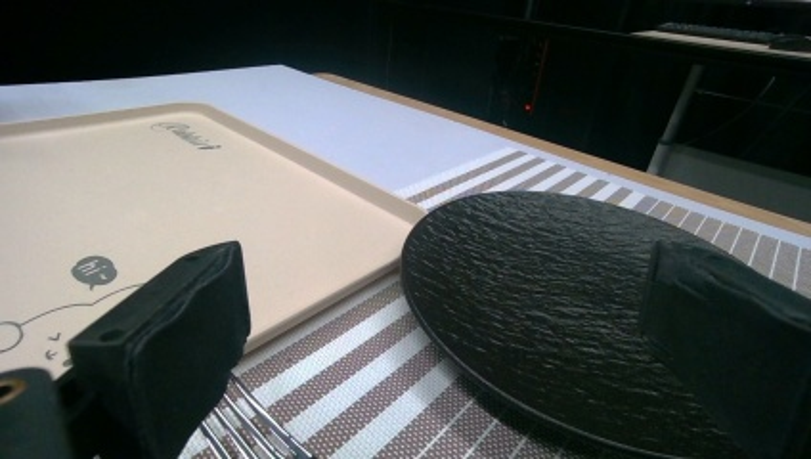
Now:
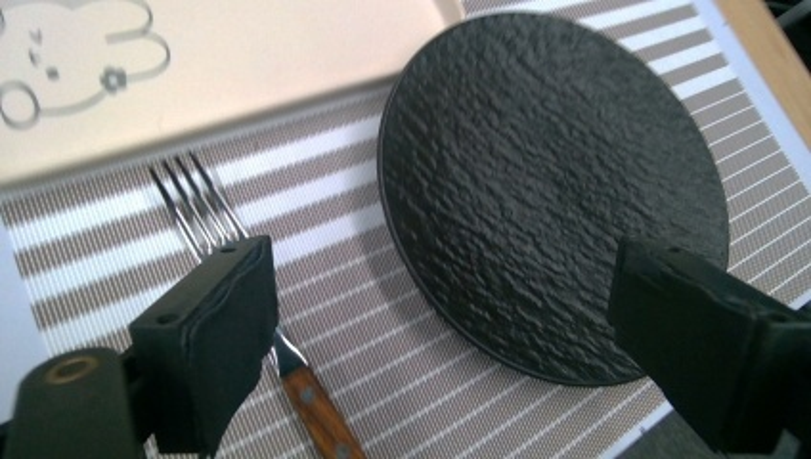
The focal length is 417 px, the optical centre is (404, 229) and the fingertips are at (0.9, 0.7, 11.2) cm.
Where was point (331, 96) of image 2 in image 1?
[348, 296]
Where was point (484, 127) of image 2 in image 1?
[491, 274]
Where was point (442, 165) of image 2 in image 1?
[475, 310]
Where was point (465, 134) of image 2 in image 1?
[479, 284]
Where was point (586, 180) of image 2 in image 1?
[603, 283]
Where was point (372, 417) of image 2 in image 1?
out of view
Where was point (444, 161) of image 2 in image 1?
[475, 307]
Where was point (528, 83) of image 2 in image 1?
[504, 237]
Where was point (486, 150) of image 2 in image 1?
[505, 289]
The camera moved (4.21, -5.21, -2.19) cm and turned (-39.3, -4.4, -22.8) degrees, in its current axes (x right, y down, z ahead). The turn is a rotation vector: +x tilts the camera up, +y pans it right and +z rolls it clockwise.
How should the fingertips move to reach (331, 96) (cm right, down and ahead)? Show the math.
Match in image 1: (348, 296)
Lens distortion: small
Corrected for the turn = (348, 296) rotated by (39.3, 4.4, 22.8) degrees = (414, -30)
Shift in y = -30 - 96 = -126 px
Pixels from centre = -30 - 229 = -259 px
Depth = (focal length * move down - pixels from centre * move ahead) / shift = (417 * (-5.21) - (-259) * (-2.19)) / (-126) = (-2172.57 - 567.21) / (-126) = -2739.78 / (-126) = 21.7 cm
Right of the camera = (x - centre x) * depth / focal length = (331 - 404) * 21.7 / 417 = -3.8 cm
Down from the camera = (y - centre y) * depth / focal length = (96 - 229) * 21.7 / 417 = -6.9 cm
From the fingertips = (right, down, depth) - fingertips = (-3.8, -6.9, 21.7) - (0.9, 0.7, 11.2) = (-4.7, -7.6, 10.5) cm
Between the fingers? no
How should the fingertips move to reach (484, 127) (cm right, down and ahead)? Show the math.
Match in image 1: (491, 274)
Lens distortion: small
Corrected for the turn = (491, 274) rotated by (39.3, 4.4, 22.8) degrees = (577, 12)
Shift in y = 12 - 127 = -115 px
Pixels from centre = 12 - 229 = -217 px
Depth = (focal length * move down - pixels from centre * move ahead) / shift = (417 * (-5.21) - (-217) * (-2.19)) / (-115) = (-2172.57 - 475.23) / (-115) = -2647.8 / (-115) = 23.0 cm
Right of the camera = (x - centre x) * depth / focal length = (484 - 404) * 23.0 / 417 = 4.4 cm
Down from the camera = (y - centre y) * depth / focal length = (127 - 229) * 23.0 / 417 = -5.6 cm
From the fingertips = (right, down, depth) - fingertips = (4.4, -5.6, 23.0) - (0.9, 0.7, 11.2) = (3.5, -6.3, 11.8) cm
Between the fingers? no
